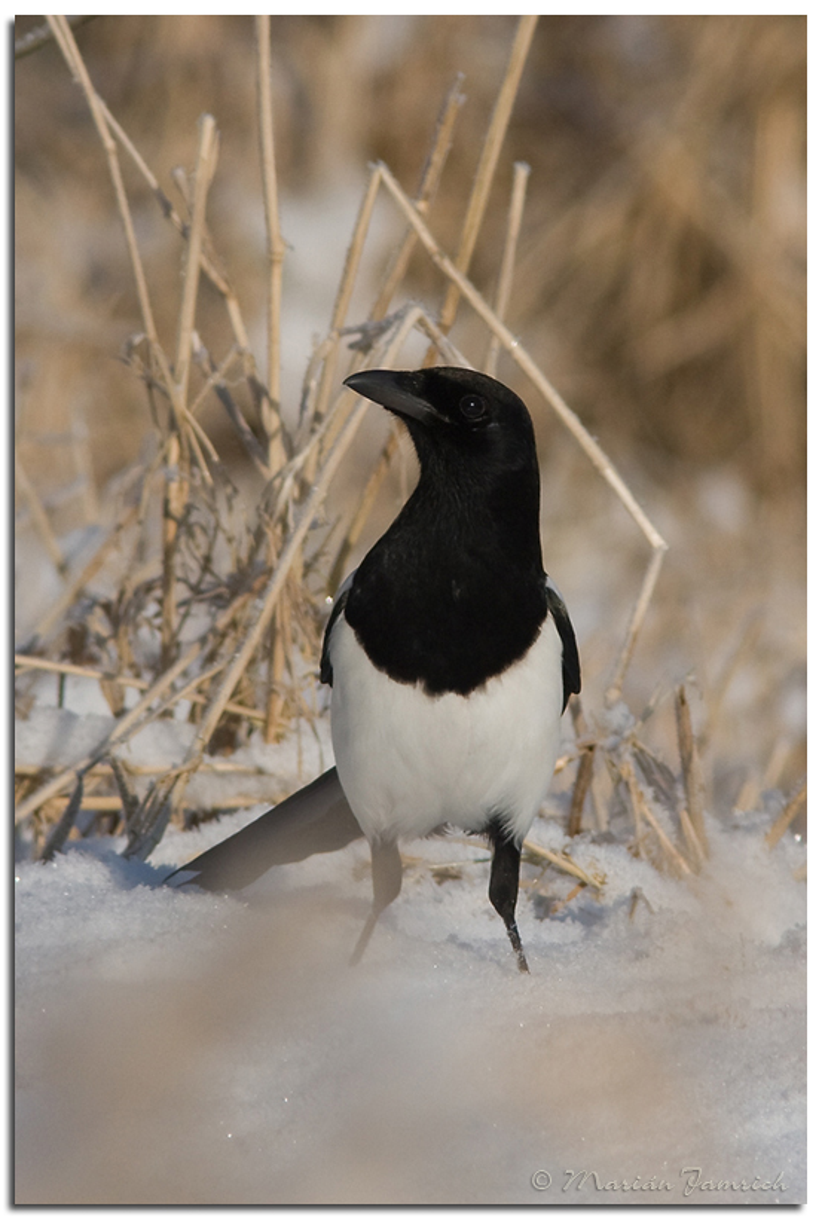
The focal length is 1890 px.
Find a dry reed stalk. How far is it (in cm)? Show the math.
Position in the image: (179, 396)
Endpoints: (165, 663), (205, 115)
Size in the image = √((205 - 165)² + (663 - 115)²) = 549 px
True size ≈ 24.7 cm
Distance = focal length · true size / size in the image = 1890 · 24.7 / 549 = 85.0 cm
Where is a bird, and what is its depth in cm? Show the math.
Position in the image: (436, 660)
Endpoints: (356, 959), (498, 384)
Size in the image = √((498 - 356)² + (959 - 384)²) = 592 px
True size ≈ 22.2 cm
Distance = focal length · true size / size in the image = 1890 · 22.2 / 592 = 70.9 cm
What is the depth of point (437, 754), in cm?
70.5
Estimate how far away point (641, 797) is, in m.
0.813
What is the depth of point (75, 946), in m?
0.708
